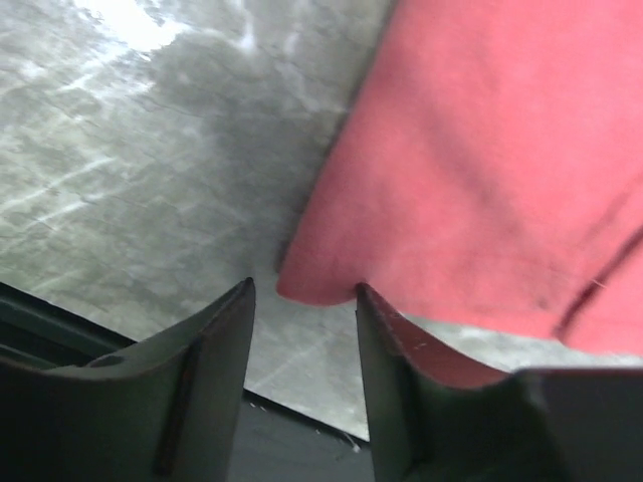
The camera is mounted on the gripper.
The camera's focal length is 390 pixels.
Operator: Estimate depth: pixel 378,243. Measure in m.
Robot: 0.15
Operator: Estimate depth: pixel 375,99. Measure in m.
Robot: 0.12
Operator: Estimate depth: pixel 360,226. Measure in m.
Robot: 0.15
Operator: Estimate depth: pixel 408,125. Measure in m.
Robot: 0.13
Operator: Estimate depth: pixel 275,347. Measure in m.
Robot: 0.18
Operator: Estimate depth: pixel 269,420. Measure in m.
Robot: 0.21
